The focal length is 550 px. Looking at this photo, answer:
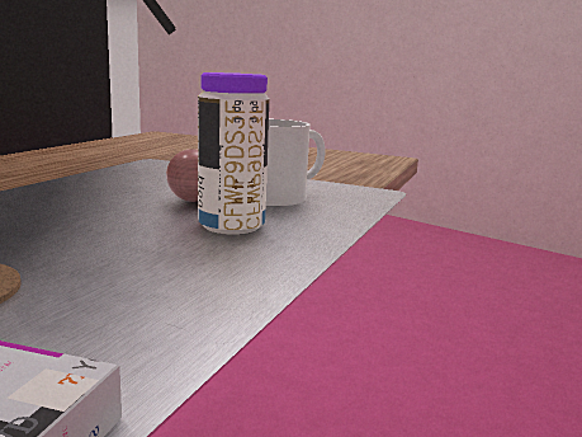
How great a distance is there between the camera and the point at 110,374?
223 millimetres

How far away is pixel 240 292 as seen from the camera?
0.372 m

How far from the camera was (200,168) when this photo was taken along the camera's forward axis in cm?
48.8

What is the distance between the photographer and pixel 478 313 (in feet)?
8.461

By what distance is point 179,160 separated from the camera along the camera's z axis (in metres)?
0.574

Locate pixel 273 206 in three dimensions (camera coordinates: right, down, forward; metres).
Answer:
(-0.019, -0.013, 0.598)

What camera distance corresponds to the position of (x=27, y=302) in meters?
0.340

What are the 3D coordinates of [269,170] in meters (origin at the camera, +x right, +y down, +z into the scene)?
(-0.023, -0.051, 0.588)

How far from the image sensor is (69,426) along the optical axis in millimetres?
199

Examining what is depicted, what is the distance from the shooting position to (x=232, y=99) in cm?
45.7

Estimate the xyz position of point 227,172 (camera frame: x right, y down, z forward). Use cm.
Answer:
(-5.5, -4.0, 47.4)

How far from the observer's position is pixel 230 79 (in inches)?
17.92
